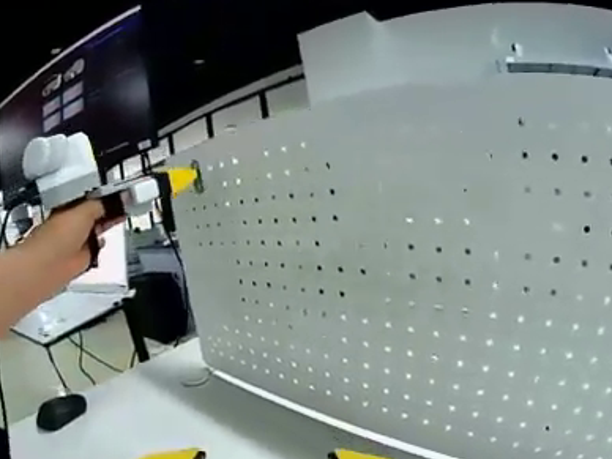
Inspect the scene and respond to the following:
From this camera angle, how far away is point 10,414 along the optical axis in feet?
4.416

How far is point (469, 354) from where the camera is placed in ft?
0.848

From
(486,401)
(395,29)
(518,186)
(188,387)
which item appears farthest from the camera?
(395,29)

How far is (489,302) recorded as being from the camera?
0.244 meters

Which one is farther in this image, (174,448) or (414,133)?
(174,448)

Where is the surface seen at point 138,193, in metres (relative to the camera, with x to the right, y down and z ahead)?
(-0.168, -0.043, 0.309)

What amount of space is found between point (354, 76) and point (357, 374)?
2872 millimetres

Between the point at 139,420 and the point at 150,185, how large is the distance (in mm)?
339

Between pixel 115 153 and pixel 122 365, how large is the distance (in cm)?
217.7

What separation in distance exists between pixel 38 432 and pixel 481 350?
2.002ft

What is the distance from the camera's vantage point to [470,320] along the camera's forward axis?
0.256m

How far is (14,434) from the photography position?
0.991 ft

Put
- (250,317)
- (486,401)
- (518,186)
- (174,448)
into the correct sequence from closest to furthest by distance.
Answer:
(518,186), (486,401), (174,448), (250,317)

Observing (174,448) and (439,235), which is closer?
(439,235)

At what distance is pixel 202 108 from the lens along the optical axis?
15.082 feet

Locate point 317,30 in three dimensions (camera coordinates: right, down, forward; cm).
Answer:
(17.7, -192.3, 279.7)

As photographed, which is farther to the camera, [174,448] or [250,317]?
[250,317]

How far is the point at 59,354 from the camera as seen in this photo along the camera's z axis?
2.318 metres

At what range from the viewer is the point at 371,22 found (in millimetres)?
2549

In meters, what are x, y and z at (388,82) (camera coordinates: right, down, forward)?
(0.723, -1.269, 2.603)

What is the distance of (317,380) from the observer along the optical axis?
375 mm

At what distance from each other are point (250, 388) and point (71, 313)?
0.470 meters

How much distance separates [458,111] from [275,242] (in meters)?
0.240
